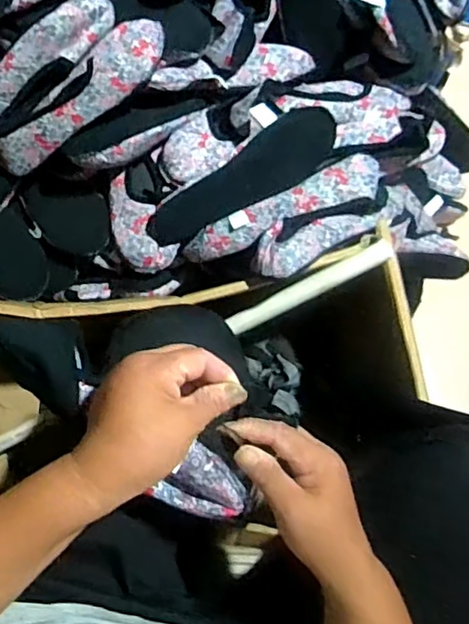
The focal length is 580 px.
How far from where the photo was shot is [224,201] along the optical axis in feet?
2.469

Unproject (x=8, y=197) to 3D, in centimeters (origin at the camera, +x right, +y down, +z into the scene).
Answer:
(-31.1, -15.9, 76.3)

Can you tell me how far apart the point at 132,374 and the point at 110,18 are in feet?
1.678

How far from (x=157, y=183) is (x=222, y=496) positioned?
461 millimetres

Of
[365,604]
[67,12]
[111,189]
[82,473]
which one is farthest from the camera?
[111,189]

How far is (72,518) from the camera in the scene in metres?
0.360

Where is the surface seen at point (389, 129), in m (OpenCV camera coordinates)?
(0.203, -0.246, 0.796)

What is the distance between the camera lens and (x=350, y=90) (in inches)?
32.72

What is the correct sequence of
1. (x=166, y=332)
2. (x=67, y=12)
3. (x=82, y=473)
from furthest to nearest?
(x=67, y=12) → (x=166, y=332) → (x=82, y=473)

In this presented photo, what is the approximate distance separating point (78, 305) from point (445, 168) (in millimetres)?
641

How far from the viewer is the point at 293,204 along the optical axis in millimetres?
724

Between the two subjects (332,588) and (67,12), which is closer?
(332,588)

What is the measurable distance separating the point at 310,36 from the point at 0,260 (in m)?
0.542

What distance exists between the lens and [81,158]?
696 millimetres

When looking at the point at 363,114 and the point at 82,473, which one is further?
the point at 363,114

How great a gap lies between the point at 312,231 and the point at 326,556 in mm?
390

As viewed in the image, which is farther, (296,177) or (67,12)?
(296,177)

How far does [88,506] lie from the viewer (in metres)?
0.360

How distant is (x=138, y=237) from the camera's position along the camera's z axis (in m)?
0.738

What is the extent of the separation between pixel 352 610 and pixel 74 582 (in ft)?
0.701

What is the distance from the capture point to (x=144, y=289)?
2.550ft

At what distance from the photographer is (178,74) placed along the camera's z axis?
728 mm

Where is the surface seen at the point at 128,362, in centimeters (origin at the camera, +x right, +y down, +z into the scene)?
(-7.2, 3.3, 38.5)
